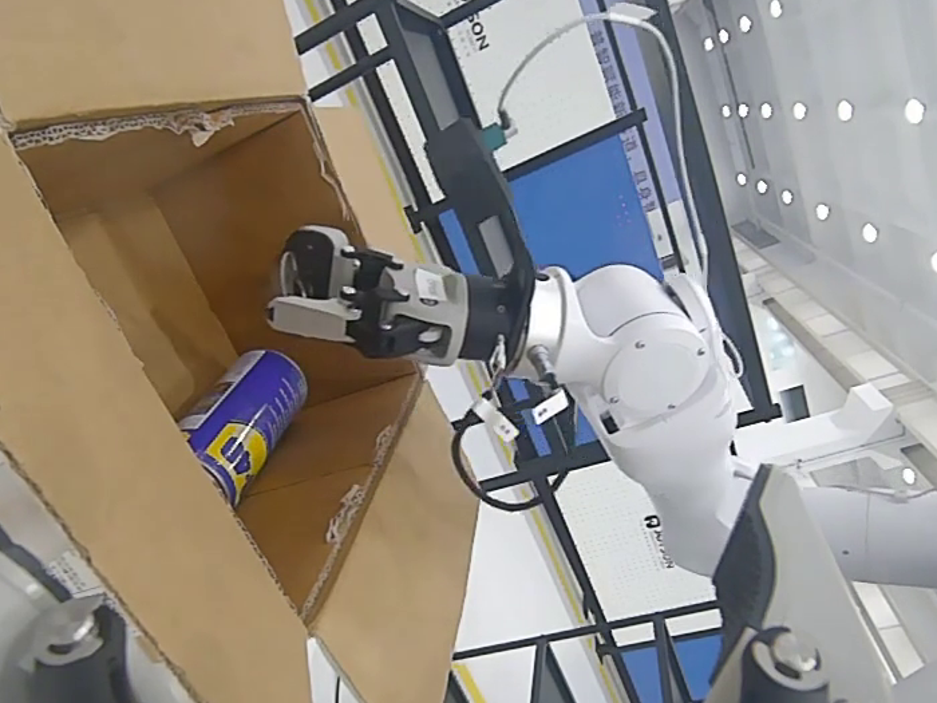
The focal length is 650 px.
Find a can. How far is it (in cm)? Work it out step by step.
Location: (234, 427)
Endpoints: (205, 395), (277, 442)
Apparent size = sqrt((277 - 205)**2 + (442 - 395)**2) = 86 px
Real size ~ 5.9 cm
Depth = focal length * real size / apparent size = 650 * 5.9 / 86 = 44.6 cm
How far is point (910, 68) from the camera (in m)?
4.245
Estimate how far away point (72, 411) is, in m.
0.173
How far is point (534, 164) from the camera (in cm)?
297.6
